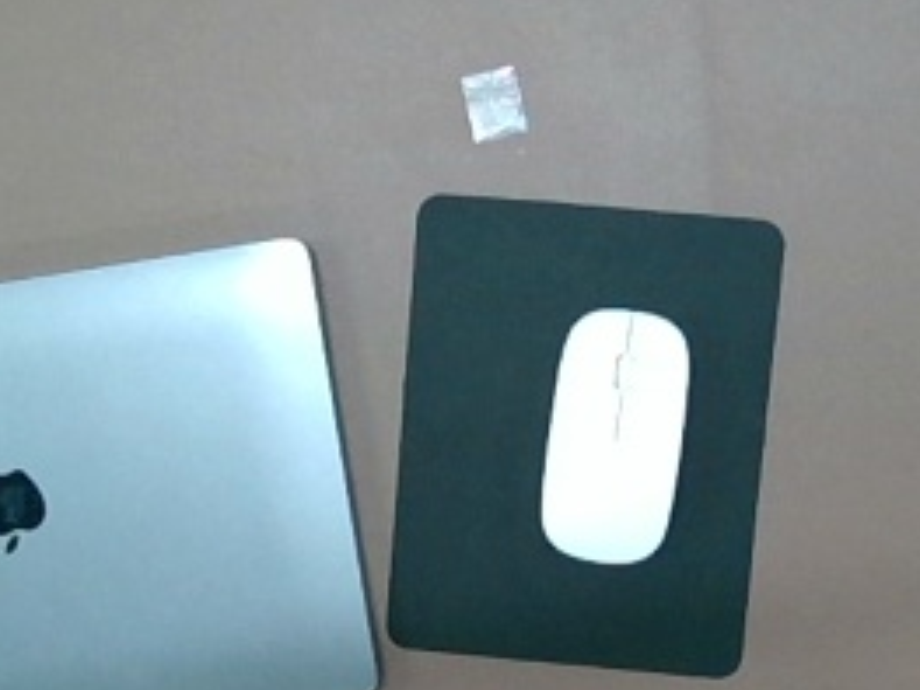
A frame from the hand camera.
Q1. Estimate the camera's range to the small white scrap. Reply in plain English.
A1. The camera sees the small white scrap at a depth of 0.594 meters.

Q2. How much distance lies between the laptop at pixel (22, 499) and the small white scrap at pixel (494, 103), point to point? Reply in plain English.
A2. Straight-line distance, the laptop to the small white scrap: 0.273 meters.

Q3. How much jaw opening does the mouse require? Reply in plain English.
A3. To grasp the mouse, the gripper must open about 0.058 meters.

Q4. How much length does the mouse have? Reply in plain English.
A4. The longest side of the mouse is approximately 0.112 meters.

